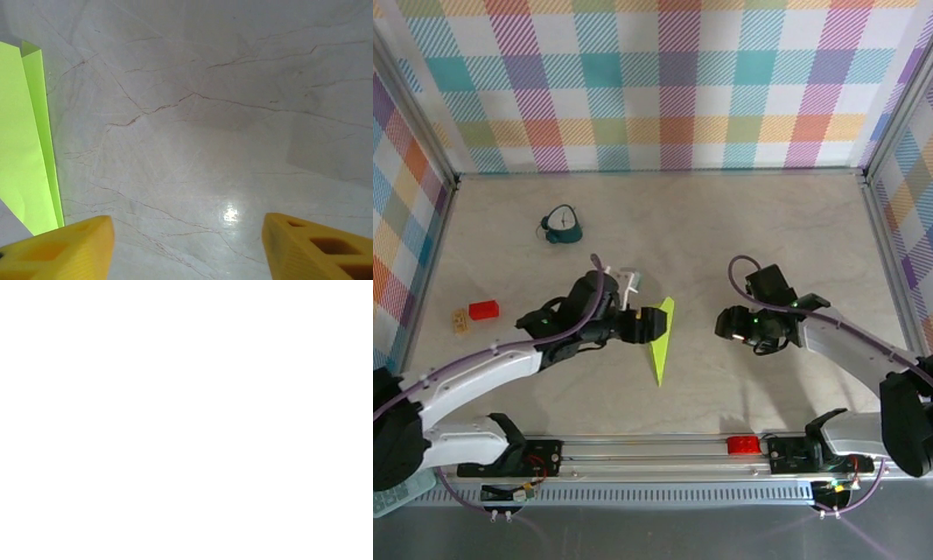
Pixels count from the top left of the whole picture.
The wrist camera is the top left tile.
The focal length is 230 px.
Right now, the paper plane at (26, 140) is 5.9 inches from the gripper tips.
